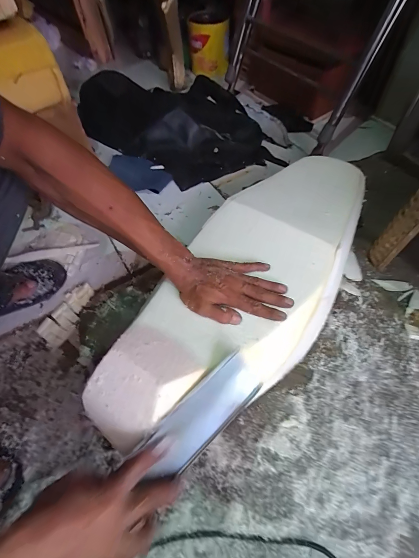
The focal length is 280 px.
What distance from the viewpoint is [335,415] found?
451mm

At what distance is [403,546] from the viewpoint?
0.366m

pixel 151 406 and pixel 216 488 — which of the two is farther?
pixel 216 488

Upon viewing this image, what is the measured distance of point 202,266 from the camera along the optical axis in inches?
17.73

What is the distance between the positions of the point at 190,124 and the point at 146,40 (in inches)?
22.48

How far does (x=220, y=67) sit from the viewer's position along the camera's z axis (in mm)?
999

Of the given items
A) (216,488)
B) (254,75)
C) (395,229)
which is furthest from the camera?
(254,75)

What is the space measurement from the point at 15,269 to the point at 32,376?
23.2cm

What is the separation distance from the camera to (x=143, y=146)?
78.7cm

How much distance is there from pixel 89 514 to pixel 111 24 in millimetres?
1460

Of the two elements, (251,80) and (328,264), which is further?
(251,80)

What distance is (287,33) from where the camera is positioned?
0.717 meters

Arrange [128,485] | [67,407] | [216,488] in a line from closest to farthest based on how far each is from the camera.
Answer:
[128,485]
[216,488]
[67,407]

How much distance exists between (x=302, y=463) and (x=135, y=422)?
0.850 feet

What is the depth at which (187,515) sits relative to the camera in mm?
387

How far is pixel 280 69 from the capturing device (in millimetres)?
781

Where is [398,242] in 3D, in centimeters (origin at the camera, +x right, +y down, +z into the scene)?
(35.6, -6.9, 53.6)

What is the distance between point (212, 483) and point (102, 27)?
4.606ft

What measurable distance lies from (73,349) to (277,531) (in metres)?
0.431

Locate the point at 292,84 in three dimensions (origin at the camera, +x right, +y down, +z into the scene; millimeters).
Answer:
(237, -553, 809)

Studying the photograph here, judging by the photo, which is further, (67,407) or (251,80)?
(251,80)

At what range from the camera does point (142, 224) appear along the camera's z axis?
1.246ft

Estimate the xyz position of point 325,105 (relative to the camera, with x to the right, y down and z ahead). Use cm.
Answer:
(34.4, -51.4, 84.1)
